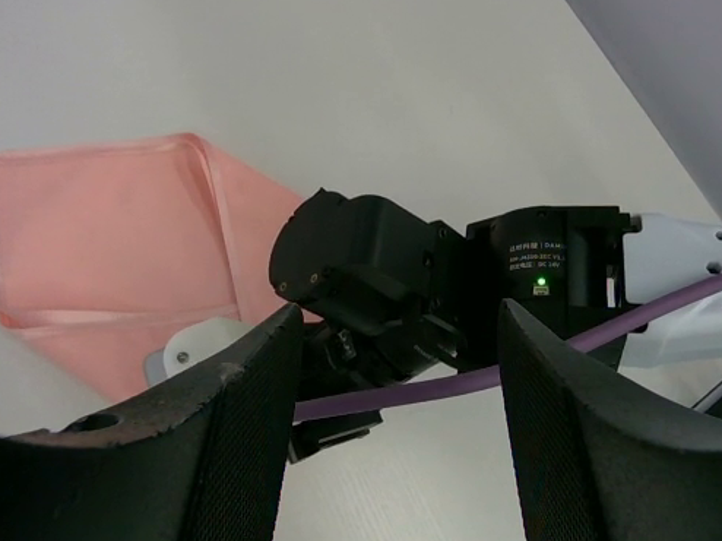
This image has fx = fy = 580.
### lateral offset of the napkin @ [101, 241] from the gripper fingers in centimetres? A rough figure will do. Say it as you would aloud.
Twenty-five centimetres to the left.

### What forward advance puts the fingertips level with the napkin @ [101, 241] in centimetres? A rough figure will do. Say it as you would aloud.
Twenty-two centimetres.

